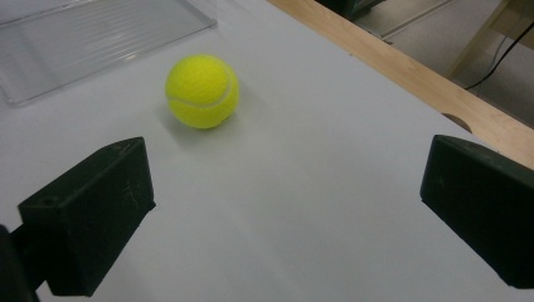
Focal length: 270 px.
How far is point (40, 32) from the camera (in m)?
0.339
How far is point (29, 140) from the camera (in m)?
0.249
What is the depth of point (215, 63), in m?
0.237
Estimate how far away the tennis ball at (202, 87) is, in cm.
23.3
